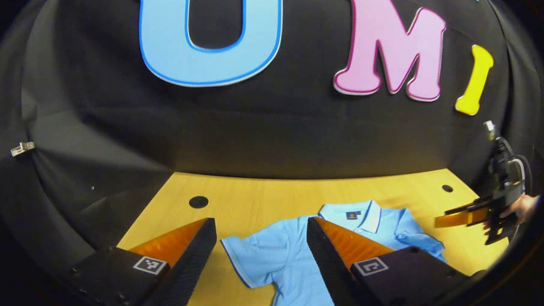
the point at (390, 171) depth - 55.9 cm.
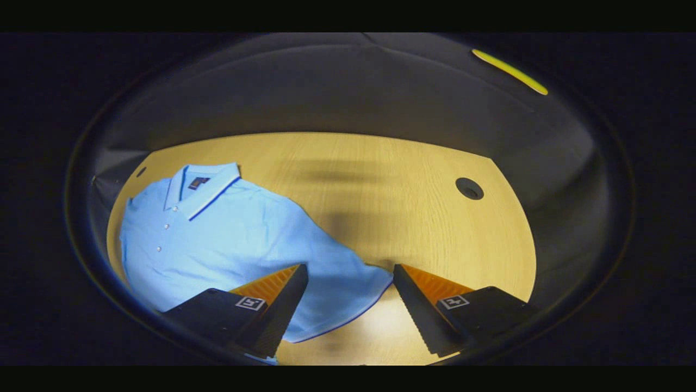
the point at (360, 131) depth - 33.3 cm.
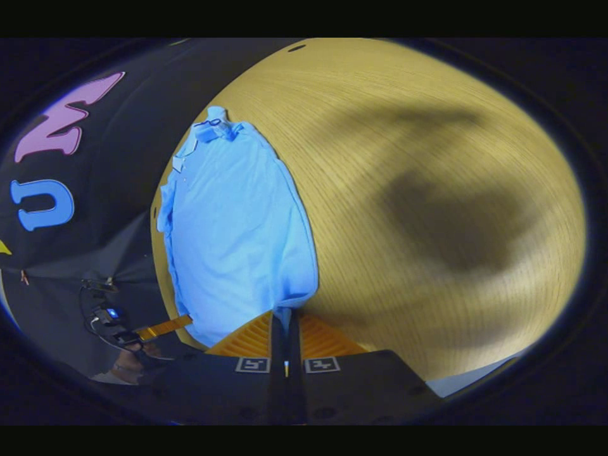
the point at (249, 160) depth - 21.2 cm.
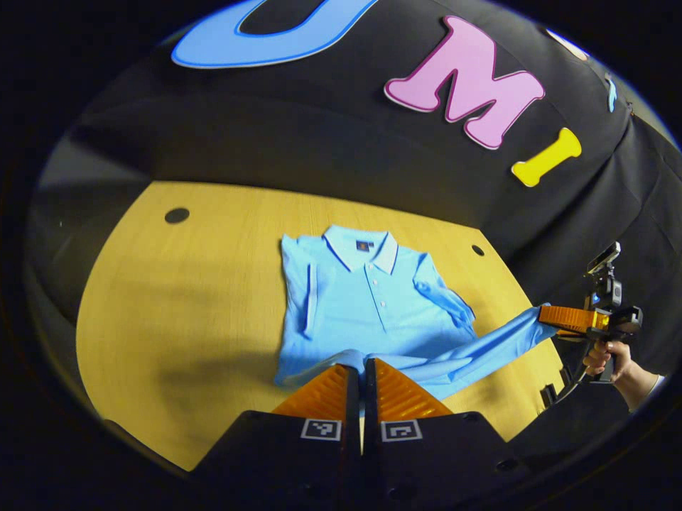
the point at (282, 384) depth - 24.1 cm.
